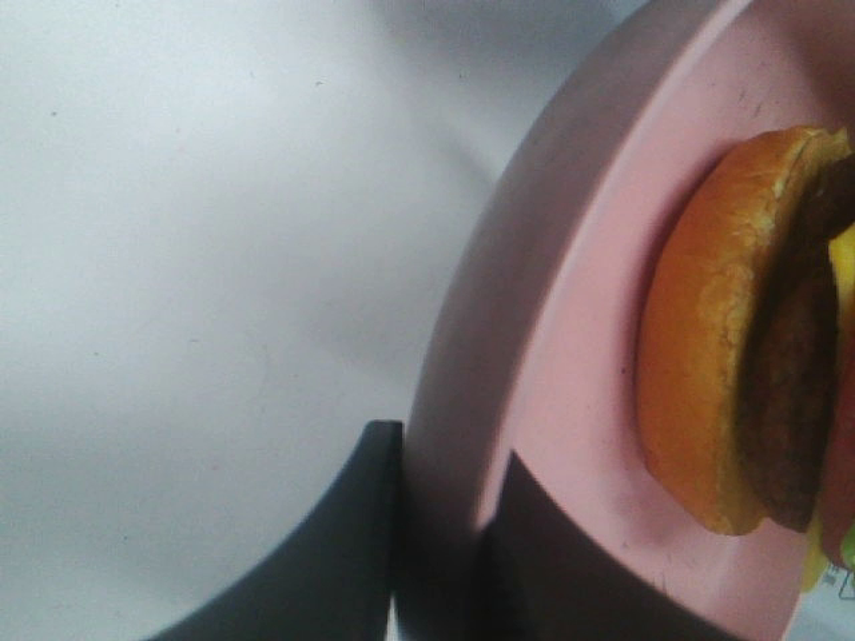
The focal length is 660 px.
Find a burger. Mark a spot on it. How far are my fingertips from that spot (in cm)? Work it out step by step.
Where the fingertips would meet: pixel (428, 467), depth ~ 12.0 cm
Burger: pixel (728, 335), depth ~ 13.0 cm
Ahead = object depth - fingertip depth = 13.0 - 12.0 = 1.0 cm
Right of the fingertips ~ 5.8 cm
Down from the fingertips ~ -2.3 cm
Straight-line distance = sqrt(ahead**2 + right**2 + down**2) = sqrt(1.0**2 + 5.8**2 + (-2.3)**2) = 6.3 cm
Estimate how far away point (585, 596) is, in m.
0.067
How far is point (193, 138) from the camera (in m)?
0.215
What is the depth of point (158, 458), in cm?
23.4
